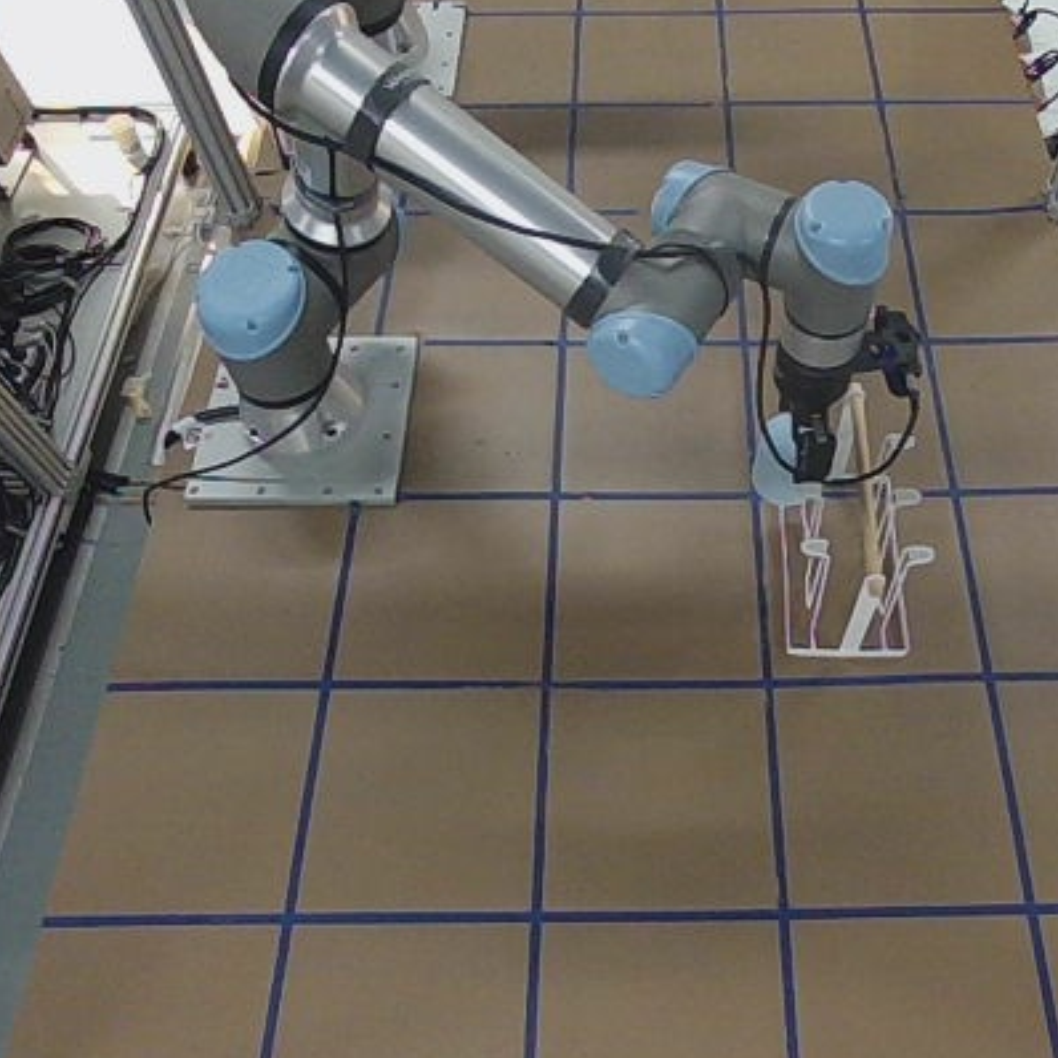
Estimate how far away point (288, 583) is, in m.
1.126
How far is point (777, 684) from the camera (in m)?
1.060
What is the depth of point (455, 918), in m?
0.946
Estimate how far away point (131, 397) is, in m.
2.255
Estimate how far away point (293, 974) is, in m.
0.923
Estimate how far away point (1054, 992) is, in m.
0.909
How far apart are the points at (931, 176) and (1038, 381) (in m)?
0.398
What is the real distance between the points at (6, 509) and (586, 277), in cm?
170.1
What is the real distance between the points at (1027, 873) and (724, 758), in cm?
31.4
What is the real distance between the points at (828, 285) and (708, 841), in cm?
54.8
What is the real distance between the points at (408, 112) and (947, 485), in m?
0.757
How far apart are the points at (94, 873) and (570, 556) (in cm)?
57.8
